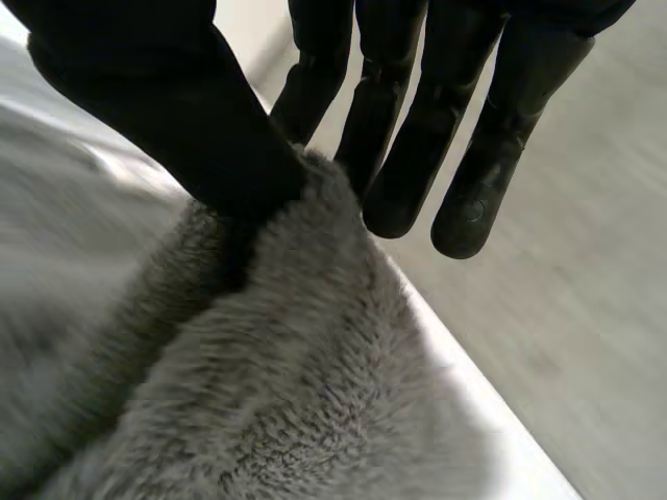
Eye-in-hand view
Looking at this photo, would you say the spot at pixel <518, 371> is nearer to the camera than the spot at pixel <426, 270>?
yes
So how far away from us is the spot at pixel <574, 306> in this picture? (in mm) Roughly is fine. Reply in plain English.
In this image, the depth of the spot at pixel <574, 306> is roughly 516 mm.
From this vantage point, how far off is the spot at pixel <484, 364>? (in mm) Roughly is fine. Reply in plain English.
The camera is separated from the spot at pixel <484, 364> by 568 mm.
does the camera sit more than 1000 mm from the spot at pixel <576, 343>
no
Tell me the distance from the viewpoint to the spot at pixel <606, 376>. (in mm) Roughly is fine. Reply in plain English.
Looking through the camera, the spot at pixel <606, 376> is about 489 mm away.
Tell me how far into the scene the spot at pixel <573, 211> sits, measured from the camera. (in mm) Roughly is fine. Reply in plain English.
Measured from the camera, the spot at pixel <573, 211> is 528 mm away.
